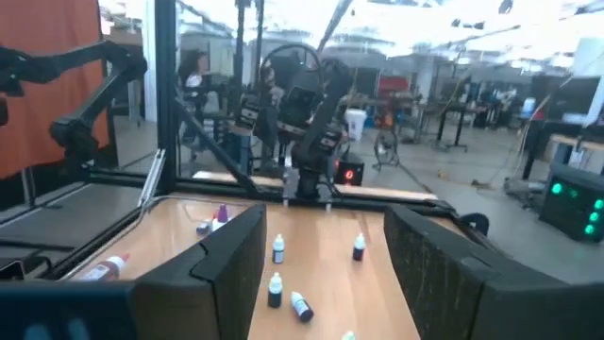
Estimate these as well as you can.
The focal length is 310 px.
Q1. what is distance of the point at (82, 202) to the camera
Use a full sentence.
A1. The camera's distance to the point at (82, 202) comes out to 259.7 centimetres.

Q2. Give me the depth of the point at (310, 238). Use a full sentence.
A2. From the viewpoint of this photo, the point at (310, 238) is 62.1 centimetres away.

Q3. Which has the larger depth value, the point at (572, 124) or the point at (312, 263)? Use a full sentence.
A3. Looking at the point at (572, 124) and the point at (312, 263), the one further back is the point at (572, 124).

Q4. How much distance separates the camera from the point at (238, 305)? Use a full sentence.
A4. The point at (238, 305) is at a depth of 7.2 centimetres.

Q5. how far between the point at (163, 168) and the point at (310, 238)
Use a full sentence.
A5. The distance separating the point at (163, 168) and the point at (310, 238) is roughly 42.0 centimetres.

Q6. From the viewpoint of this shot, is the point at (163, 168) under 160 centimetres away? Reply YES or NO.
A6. YES

